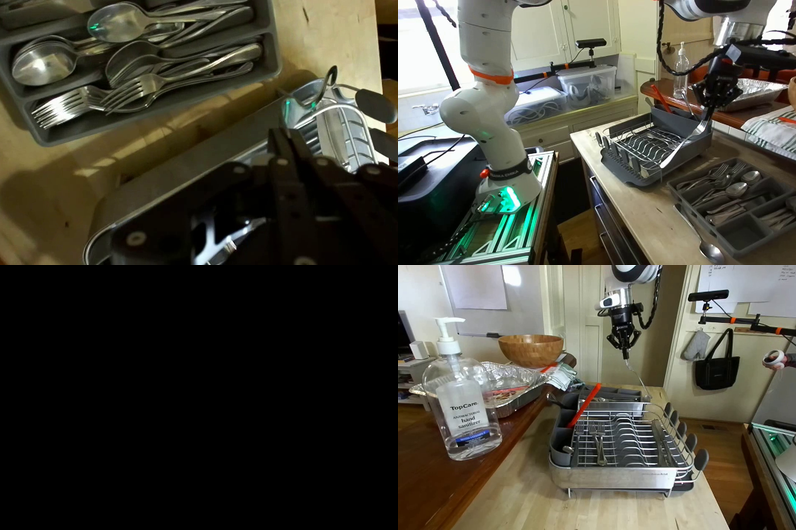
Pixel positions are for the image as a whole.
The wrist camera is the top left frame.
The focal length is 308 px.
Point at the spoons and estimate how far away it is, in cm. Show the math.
Position in the image: (44, 63)
Edge pixels: (54, 41), (66, 76)
Size in the image = sqrt((66 - 54)^2 + (76 - 41)^2) = 37 px
Actual size: about 3.9 cm
Depth = focal length * actual size / size in the image = 308 * 3.9 / 37 = 32.5 cm
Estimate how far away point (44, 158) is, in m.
0.407
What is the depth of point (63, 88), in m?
0.342
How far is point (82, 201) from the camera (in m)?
0.442
